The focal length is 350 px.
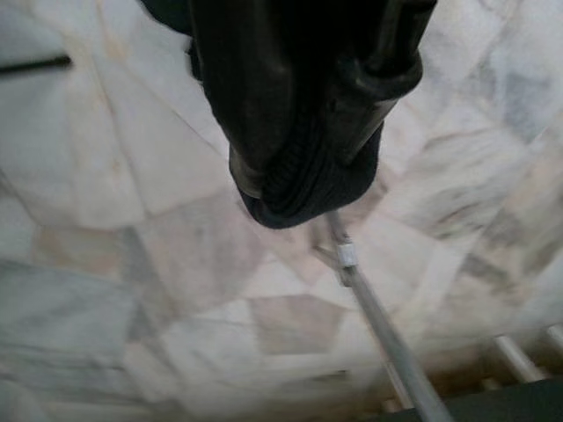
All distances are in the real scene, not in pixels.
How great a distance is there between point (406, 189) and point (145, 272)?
0.670 metres

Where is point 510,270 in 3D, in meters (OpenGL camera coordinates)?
(0.688, -0.161, -1.054)

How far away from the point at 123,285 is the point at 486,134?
3.107 ft

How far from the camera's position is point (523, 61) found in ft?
2.431

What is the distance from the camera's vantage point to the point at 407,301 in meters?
1.050

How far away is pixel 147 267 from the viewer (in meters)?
0.850

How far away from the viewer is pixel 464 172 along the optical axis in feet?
2.817

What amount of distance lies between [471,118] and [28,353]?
1.252m

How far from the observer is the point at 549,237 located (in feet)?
3.311

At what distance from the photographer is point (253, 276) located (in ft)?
2.980

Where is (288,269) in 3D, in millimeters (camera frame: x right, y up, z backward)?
(15, -136, -916)

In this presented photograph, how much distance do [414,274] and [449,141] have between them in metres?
0.387

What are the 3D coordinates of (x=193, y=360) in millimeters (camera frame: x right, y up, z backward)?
(-263, -425, -1031)

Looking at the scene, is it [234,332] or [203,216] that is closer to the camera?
[203,216]

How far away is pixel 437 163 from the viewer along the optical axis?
2.737ft

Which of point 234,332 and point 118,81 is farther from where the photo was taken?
point 234,332

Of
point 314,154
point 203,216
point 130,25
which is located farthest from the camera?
point 203,216

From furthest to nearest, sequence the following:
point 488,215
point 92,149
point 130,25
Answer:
1. point 488,215
2. point 92,149
3. point 130,25

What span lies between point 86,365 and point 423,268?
983 mm

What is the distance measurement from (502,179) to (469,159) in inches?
4.92

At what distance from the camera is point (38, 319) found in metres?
0.873

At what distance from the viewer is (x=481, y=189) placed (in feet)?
2.918

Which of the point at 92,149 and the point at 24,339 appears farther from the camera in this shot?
the point at 24,339
